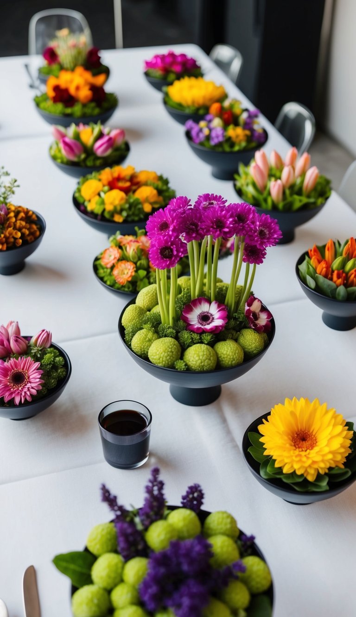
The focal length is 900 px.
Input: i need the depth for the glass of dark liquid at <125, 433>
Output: 117.7 cm.
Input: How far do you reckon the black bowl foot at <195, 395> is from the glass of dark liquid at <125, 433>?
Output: 13.7 cm.
